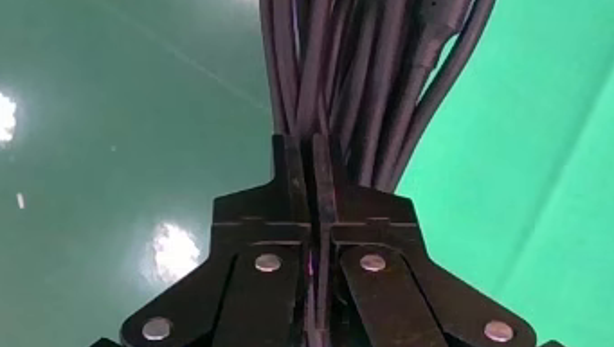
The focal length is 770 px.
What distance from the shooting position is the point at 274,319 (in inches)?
4.14

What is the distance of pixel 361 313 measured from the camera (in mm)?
106

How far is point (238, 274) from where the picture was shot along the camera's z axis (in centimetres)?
11.6

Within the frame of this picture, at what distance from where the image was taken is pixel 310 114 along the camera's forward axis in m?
0.15

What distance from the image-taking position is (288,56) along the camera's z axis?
15.4 centimetres
